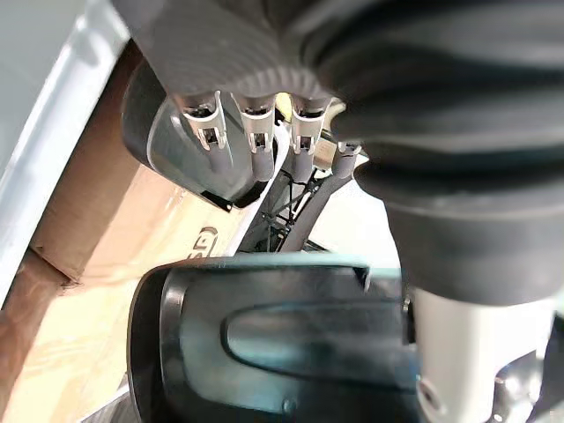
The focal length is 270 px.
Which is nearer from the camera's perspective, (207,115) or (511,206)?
(511,206)

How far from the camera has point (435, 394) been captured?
0.196 feet

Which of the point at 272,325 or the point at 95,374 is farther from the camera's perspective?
the point at 95,374

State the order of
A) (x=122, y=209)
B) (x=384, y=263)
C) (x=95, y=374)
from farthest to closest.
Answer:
(x=95, y=374), (x=122, y=209), (x=384, y=263)

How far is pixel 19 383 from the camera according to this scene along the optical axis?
218 millimetres

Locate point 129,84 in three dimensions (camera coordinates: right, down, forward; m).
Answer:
(-0.106, -0.089, 0.176)

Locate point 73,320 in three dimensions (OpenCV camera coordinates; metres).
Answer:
(-0.196, 0.091, 0.241)

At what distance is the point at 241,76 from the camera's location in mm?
80

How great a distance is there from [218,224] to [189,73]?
336mm

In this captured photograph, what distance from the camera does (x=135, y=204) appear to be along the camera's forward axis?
0.23m

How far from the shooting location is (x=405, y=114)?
0.05m

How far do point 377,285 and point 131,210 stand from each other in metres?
0.21

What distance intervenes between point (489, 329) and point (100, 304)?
0.32 meters

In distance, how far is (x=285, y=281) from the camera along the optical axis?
0.14 meters

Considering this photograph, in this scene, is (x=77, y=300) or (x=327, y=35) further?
(x=77, y=300)

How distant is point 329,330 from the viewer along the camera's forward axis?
0.13m

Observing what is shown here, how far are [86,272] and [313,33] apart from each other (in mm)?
260

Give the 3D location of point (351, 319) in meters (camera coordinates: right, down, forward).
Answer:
(0.029, 0.047, 0.125)

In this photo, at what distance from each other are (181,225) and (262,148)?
0.663ft

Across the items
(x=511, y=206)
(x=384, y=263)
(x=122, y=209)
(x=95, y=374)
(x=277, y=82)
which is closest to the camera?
(x=511, y=206)

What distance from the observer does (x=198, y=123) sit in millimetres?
126

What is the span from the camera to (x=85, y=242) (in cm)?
21.8

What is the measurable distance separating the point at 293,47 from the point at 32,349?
11.76 inches
